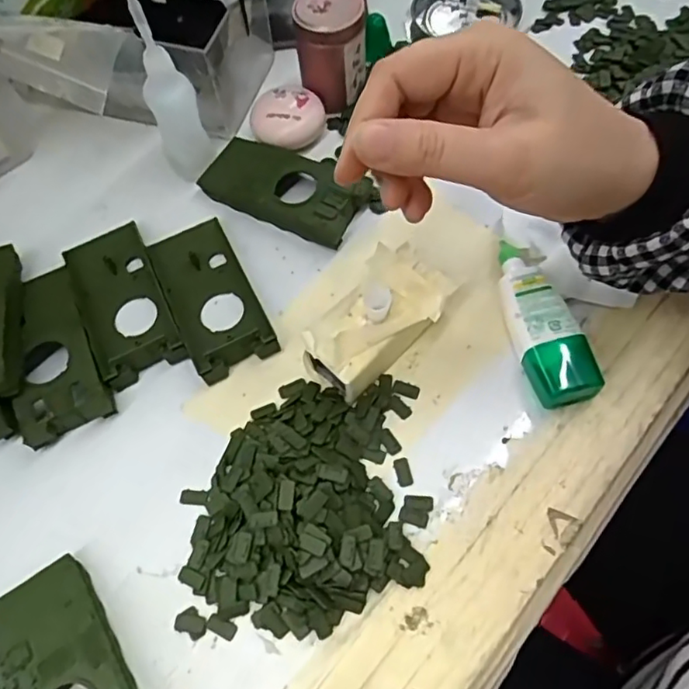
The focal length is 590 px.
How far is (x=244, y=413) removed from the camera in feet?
1.044

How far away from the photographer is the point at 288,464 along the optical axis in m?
0.290

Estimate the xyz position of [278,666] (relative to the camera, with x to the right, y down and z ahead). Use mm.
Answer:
(-29, 145, 265)

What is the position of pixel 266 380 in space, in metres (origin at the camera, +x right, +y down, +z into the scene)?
(-0.043, 0.020, 0.326)

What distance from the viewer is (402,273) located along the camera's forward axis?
31.1 centimetres

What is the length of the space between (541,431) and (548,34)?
31.1 centimetres

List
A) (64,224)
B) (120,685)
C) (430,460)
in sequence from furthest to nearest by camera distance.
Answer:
1. (64,224)
2. (430,460)
3. (120,685)

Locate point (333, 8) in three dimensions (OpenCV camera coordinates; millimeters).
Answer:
(-7, -206, 361)

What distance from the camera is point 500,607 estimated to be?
0.268m

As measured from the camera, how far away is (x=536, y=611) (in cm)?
27.1

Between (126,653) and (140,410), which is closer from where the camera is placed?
(126,653)

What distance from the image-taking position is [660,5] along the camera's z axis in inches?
17.39

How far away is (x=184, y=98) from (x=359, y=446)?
23.3cm

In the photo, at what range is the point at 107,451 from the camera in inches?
12.45

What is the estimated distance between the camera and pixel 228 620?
27.4 cm

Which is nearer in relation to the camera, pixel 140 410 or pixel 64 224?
pixel 140 410

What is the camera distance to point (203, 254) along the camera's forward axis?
364 millimetres

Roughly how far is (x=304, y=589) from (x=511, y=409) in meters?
0.138

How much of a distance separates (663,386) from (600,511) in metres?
0.078

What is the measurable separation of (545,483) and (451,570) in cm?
6.4

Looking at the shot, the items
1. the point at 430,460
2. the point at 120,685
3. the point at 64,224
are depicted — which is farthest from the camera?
the point at 64,224

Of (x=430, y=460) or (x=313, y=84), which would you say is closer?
(x=430, y=460)

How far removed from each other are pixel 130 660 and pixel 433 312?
0.714 feet
